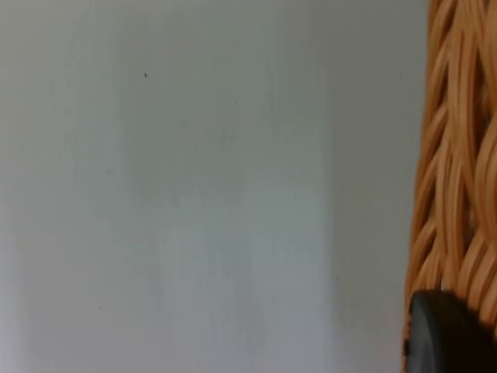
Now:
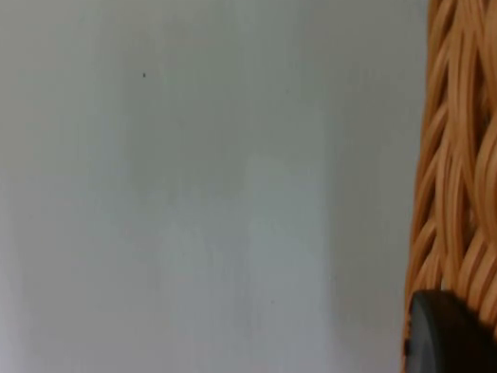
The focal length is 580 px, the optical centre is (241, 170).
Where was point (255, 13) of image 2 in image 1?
[256, 14]
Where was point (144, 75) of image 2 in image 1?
[144, 75]
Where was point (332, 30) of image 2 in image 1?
[333, 31]
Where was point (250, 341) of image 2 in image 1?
[249, 341]
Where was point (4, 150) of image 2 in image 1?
[3, 150]
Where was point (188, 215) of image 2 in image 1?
[187, 216]
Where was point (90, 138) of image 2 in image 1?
[90, 138]
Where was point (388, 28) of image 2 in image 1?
[389, 29]
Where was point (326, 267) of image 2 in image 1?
[326, 267]
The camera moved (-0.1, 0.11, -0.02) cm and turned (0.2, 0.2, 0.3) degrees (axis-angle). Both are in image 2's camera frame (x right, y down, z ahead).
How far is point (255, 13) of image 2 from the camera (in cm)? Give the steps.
In image 1: (256, 14)
Lens distortion: small
Corrected for the turn = (256, 14) rotated by (-0.2, -0.2, -0.3) degrees = (253, 16)
Disparity in y = 16 - 13 = 3 px, too small to triangulate
Depth by eye ~ 22.6 cm
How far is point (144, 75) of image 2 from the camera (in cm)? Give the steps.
In image 1: (144, 75)
Lens distortion: small
Corrected for the turn = (144, 75) rotated by (-0.2, -0.2, -0.3) degrees = (141, 78)
Disparity in x = 141 - 144 = -3 px, too small to triangulate
Depth by eye ~ 21.1 cm
